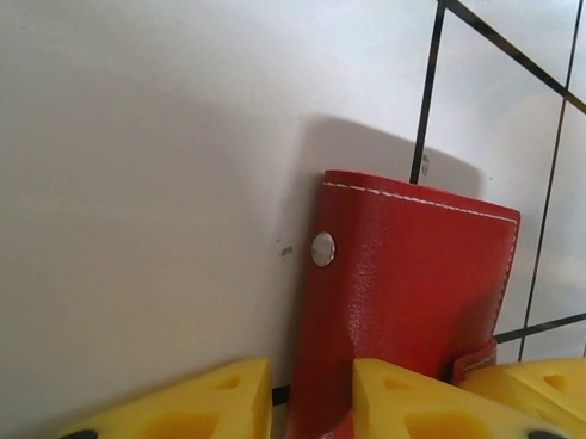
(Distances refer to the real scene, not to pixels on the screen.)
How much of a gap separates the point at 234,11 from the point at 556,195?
17.2cm

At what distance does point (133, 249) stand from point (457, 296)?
0.08m

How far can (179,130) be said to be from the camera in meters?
0.08

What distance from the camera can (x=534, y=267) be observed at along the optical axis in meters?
0.19

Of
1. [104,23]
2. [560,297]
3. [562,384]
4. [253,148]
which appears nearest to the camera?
[104,23]

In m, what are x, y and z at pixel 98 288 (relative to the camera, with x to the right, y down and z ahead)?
(-0.029, 0.010, 0.072)

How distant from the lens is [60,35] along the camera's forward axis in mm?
63

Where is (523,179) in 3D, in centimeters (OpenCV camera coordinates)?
(8.5, -1.5, 17.1)

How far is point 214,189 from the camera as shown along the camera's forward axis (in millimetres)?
83

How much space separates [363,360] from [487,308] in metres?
0.05

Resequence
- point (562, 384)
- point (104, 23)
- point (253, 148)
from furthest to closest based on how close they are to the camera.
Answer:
1. point (562, 384)
2. point (253, 148)
3. point (104, 23)

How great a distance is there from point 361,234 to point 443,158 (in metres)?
0.06

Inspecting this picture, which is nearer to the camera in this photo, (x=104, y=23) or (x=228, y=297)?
(x=104, y=23)

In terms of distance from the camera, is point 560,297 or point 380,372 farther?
point 560,297

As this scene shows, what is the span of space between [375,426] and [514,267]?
13.3cm

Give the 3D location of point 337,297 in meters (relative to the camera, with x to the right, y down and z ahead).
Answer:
(0.009, 0.015, 0.092)

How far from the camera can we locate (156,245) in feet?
0.25

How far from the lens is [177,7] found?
0.240 ft

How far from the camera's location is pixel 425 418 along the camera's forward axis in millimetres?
71

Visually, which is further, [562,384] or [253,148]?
[562,384]

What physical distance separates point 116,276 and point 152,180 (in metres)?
0.02

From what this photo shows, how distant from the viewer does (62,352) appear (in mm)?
70

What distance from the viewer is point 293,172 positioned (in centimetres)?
9.4
